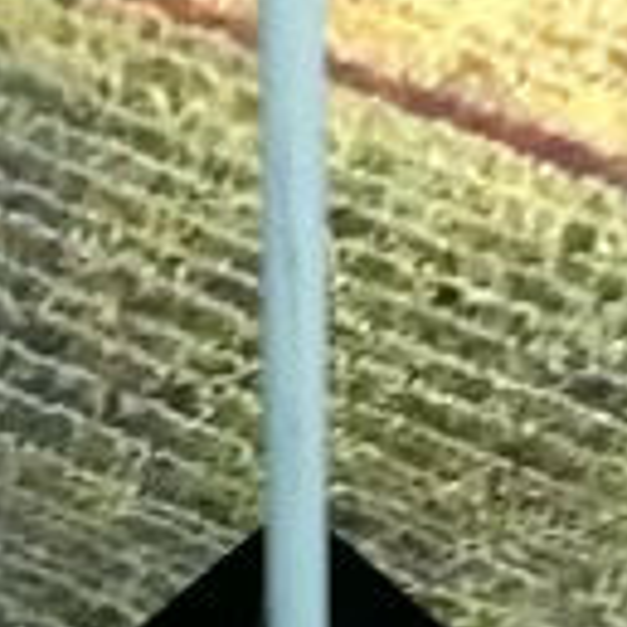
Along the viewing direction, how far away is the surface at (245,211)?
23.6 cm

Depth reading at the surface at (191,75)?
23.5 cm

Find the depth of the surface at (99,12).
23.7 cm

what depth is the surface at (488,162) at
23.0 cm

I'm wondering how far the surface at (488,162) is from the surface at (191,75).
6.1 cm

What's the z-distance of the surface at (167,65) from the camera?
23.6 cm

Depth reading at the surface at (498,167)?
23.0 cm

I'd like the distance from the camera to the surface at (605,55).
22.7 cm

